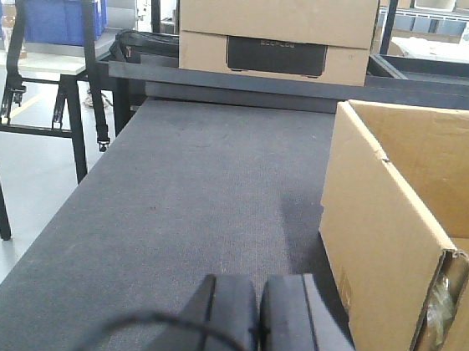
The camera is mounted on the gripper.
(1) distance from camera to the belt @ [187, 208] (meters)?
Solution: 0.626
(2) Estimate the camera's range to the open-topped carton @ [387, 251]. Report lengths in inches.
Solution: 13.0
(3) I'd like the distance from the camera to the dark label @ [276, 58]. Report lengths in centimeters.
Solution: 102.2
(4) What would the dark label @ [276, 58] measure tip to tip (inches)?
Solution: 9.6
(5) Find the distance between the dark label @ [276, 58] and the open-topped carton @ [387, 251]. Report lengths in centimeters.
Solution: 78.2
